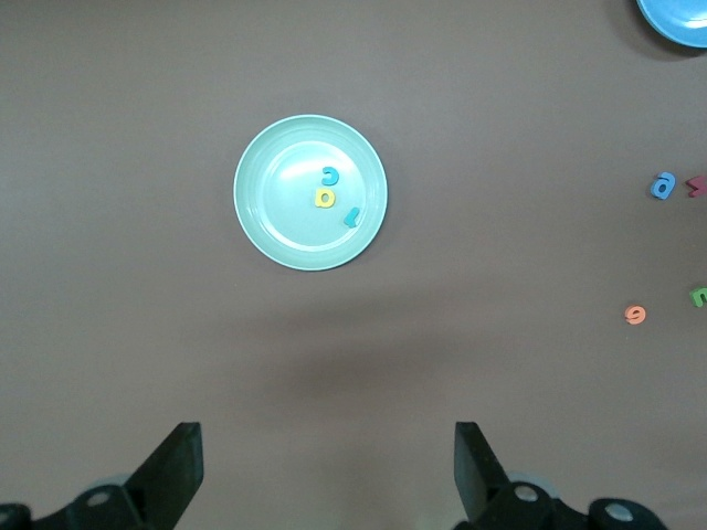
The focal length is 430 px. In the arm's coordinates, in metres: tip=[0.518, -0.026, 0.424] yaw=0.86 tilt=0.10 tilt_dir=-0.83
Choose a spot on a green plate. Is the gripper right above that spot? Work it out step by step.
Green plate: pixel (266, 226)
Where the gripper would land: (353, 258)
Offset right in the picture: about -0.113 m
Offset up in the picture: about 0.045 m
Picture right, in the arm's axes = (cos(yaw), sin(yaw)) = (cos(0.86), sin(0.86)) = (0.652, 0.758)
Picture up, in the arm's axes = (-sin(yaw), cos(yaw)) = (-0.758, 0.652)
Move = offset right * picture right + offset up * picture up = -0.113 * (0.652, 0.758) + 0.045 * (-0.758, 0.652) = (-0.108, -0.056) m
New position = tip + move = (0.518, -0.026) + (-0.108, -0.056) = (0.410, -0.082) m
Length of the move = sqrt((-0.108)^2 + (-0.056)^2) = 0.122 m
Lined up (within 0.02 m)? 0.122 >= 0.02, so no
